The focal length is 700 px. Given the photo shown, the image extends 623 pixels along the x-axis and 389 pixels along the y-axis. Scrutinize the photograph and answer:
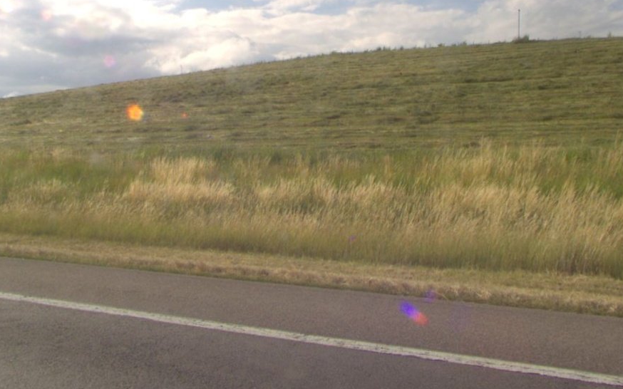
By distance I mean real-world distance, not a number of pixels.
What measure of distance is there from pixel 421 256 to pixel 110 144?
1241 inches

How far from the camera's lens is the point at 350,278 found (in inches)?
402

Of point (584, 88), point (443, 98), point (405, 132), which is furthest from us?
point (443, 98)

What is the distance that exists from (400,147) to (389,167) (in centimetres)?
470

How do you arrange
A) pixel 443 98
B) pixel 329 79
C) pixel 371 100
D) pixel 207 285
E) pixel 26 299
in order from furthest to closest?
pixel 329 79, pixel 371 100, pixel 443 98, pixel 207 285, pixel 26 299

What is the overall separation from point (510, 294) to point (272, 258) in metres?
5.31

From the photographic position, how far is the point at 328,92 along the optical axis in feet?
178

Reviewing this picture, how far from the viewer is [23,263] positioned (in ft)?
38.7

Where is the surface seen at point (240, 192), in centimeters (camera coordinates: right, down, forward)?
(-226, -7, 2198)

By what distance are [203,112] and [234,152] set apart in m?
18.7

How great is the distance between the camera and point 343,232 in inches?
546

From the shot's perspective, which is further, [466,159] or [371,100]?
[371,100]

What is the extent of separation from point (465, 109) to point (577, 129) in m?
8.72

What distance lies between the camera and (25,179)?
94.8 ft

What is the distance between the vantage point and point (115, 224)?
16.1m

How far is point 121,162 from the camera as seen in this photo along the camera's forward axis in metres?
28.0

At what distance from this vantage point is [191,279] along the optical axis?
34.2 ft

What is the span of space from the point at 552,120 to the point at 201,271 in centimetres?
2608

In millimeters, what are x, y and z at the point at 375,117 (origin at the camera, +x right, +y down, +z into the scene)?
(3491, -4147, 39334)

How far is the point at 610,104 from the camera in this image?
34981 mm

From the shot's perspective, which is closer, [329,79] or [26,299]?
[26,299]

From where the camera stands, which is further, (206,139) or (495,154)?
(206,139)

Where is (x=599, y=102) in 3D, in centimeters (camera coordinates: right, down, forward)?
(1434, -446, 3605)
